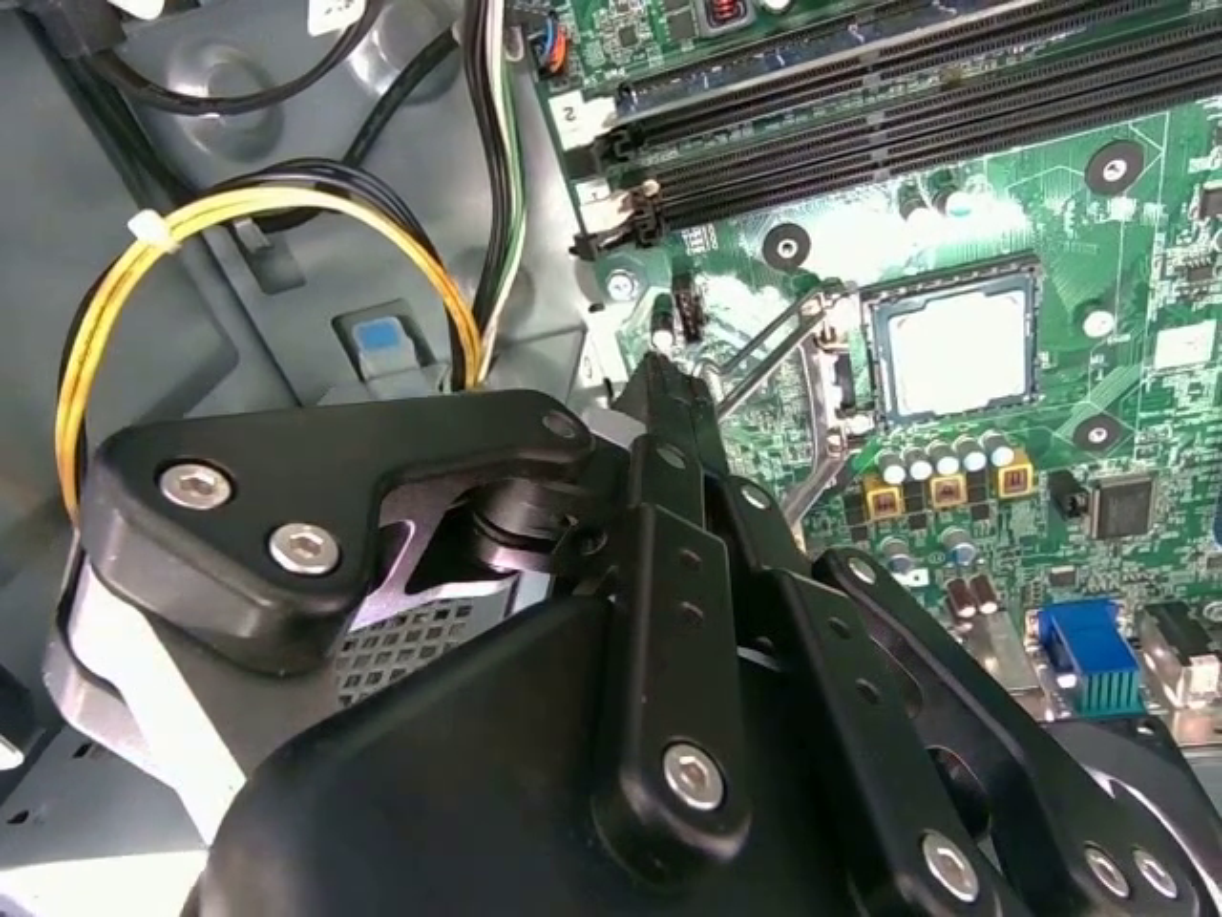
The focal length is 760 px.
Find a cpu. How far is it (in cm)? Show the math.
Position in the image: (959, 348)
Endpoints: (876, 362), (1036, 333)
Size in pixels = sqrt((1036 - 876)^2 + (362 - 333)^2) = 163 px
Actual size: about 4.0 cm
Distance from the camera = focal length * actual size / size in pixels = 760 * 4.0 / 163 = 18.7 cm
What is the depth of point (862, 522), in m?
0.238
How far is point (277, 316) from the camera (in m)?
0.228
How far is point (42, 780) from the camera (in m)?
0.127
